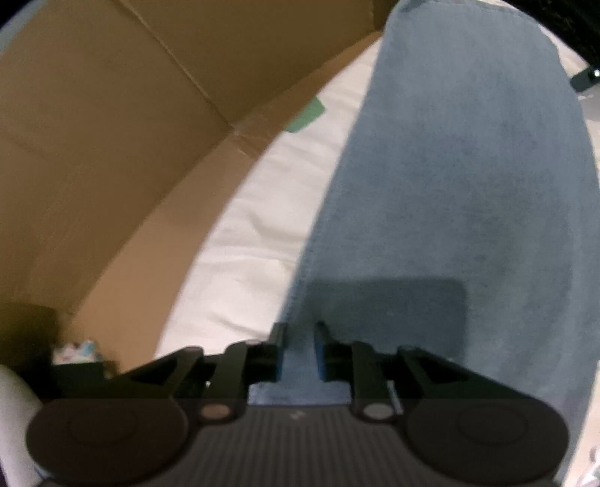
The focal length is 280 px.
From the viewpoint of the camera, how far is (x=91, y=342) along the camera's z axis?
0.237 meters

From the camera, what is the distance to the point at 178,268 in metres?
0.222

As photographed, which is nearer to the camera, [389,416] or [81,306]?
[389,416]

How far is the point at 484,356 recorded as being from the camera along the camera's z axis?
0.133 m

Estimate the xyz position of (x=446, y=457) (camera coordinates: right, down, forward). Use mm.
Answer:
(30, 40, 40)

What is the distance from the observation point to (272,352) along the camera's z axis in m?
0.100

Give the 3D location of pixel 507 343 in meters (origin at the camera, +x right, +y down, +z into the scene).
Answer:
(0.130, 0.052, 0.131)

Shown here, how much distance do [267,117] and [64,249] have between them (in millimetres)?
230

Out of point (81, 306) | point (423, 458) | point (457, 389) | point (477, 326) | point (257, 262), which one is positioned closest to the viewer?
point (423, 458)

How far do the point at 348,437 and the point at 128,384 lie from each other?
2.41 inches

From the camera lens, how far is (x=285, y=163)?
210 millimetres

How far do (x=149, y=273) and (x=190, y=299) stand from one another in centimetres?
6.7

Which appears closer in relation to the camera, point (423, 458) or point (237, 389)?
point (423, 458)

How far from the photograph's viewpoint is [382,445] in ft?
0.151

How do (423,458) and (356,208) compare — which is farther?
(356,208)

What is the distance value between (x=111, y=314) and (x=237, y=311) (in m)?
0.158

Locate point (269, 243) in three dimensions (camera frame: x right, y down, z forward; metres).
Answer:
(-0.019, -0.011, 0.192)

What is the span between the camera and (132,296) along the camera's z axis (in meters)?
0.230

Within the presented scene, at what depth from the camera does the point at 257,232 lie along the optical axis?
0.642ft

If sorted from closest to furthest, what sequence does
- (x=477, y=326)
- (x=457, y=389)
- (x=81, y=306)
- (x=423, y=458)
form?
1. (x=423, y=458)
2. (x=457, y=389)
3. (x=477, y=326)
4. (x=81, y=306)

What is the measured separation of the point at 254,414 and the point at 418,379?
1.81 inches

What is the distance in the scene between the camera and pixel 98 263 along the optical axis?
9.37 inches
